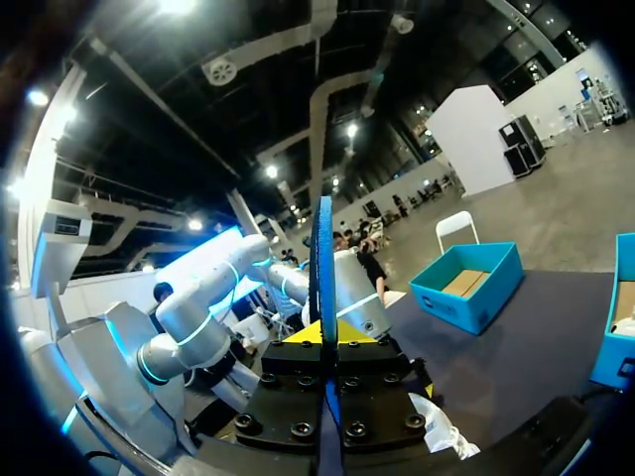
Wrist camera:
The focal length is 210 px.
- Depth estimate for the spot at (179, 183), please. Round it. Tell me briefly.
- Somewhere near 4.9 m.
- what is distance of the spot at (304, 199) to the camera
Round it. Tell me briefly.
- About 7.9 m.
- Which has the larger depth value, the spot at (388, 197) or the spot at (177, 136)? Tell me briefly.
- It's the spot at (388, 197).
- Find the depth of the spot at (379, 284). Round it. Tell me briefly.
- Roughly 1.8 m from the viewpoint.
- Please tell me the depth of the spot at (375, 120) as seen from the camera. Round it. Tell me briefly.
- Depth: 7.0 m.
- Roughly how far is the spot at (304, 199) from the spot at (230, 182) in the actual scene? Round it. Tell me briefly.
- I'd say 2.9 m.
